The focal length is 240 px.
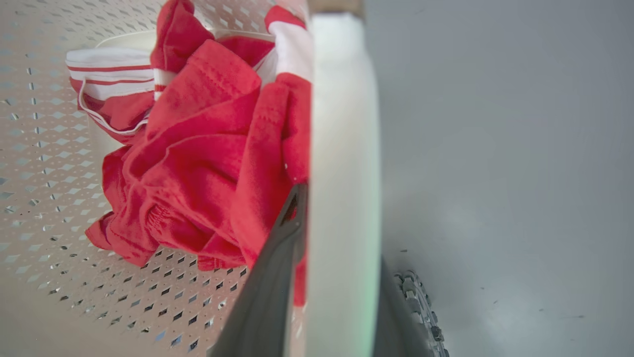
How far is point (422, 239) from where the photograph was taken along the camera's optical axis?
297 mm

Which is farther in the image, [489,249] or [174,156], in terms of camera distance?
[489,249]

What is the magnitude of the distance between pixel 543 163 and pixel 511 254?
0.353 ft

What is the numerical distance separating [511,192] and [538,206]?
32 mm

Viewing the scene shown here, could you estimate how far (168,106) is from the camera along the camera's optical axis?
0.151 meters

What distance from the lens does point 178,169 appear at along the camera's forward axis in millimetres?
147

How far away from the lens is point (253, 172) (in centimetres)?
12.5

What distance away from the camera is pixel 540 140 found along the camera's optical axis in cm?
24.7

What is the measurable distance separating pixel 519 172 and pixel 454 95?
109mm

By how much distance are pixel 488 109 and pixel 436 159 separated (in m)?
0.073

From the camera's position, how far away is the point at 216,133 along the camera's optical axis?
0.498 feet

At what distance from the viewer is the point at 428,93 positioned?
26.4cm

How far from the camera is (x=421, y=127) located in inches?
10.70

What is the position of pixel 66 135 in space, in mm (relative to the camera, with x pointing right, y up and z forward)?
(-271, 44, 257)

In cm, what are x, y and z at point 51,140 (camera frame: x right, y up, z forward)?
(-28.1, 3.8, 24.9)

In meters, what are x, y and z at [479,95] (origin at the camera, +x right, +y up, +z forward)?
(0.173, 0.085, 0.252)

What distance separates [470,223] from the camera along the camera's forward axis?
0.919 ft

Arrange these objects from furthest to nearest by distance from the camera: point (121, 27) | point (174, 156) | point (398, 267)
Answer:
point (398, 267) > point (121, 27) > point (174, 156)

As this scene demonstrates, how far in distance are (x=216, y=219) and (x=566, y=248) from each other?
364 millimetres

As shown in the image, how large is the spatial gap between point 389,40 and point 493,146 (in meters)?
0.160

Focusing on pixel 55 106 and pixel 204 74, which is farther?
pixel 55 106

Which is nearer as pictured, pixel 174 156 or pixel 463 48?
pixel 174 156

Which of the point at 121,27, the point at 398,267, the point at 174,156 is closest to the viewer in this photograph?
the point at 174,156
